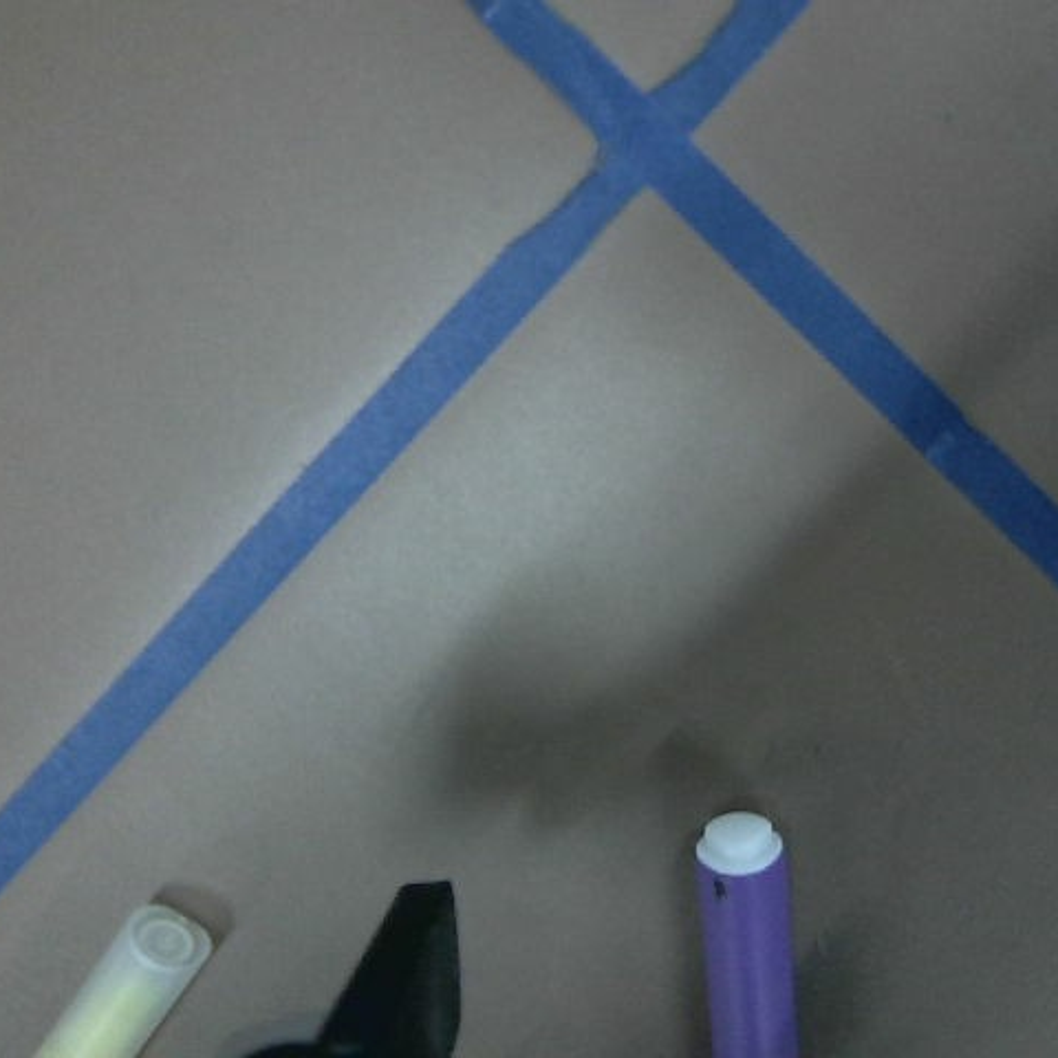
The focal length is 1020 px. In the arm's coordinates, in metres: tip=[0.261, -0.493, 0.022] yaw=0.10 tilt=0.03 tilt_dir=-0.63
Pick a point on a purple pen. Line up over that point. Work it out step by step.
Purple pen: at (746, 935)
Going straight down, the gripper lands at: (753, 855)
Gap right in the picture: about -0.001 m
Gap up in the picture: about -0.014 m
Picture right, in the arm's axes = (cos(yaw), sin(yaw)) = (cos(0.10), sin(0.10)) = (0.995, 0.100)
Picture up, in the arm's axes = (-sin(yaw), cos(yaw)) = (-0.100, 0.995)
Move = gap right * picture right + gap up * picture up = -0.001 * (0.995, 0.100) + (-0.014) * (-0.100, 0.995) = (0.000, -0.014) m
New position = tip + move = (0.261, -0.493) + (0.000, -0.014) = (0.261, -0.507) m
Distance to move = sqrt(0.000^2 + (-0.014)^2) = 0.014 m
Lined up before moving (within 0.02 m)? 0.014 < 0.02, so yes
